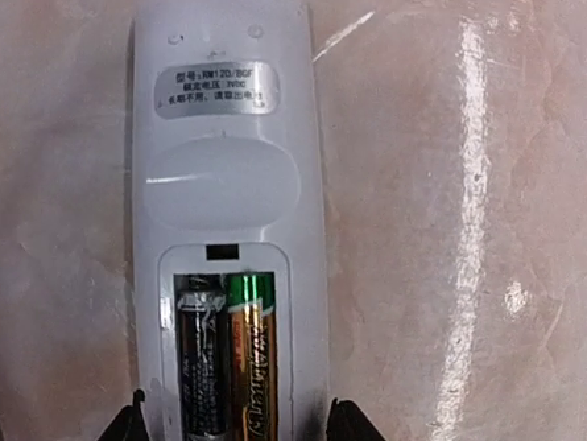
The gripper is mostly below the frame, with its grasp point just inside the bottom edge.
How far must the jaws travel forward to reach the level of the gold battery at (249, 291)? Tell me briefly. About 1.5 cm, forward only.
up or down in the picture so the gripper points at the gold battery at (249, 291)
Tell me briefly. Up.
How much lateral travel brings the tool tip in line with the dark battery at (202, 317)? Answer in a sentence. It comes to 0.8 cm to the left.
How much reach is still needed along the approach axis to get level with the dark battery at (202, 317)? Tell me briefly. Estimated 1.3 cm.
To have my jaws aim straight at the dark battery at (202, 317), which way in my camera view: up or down? Tell me briefly. Up from the camera's view.
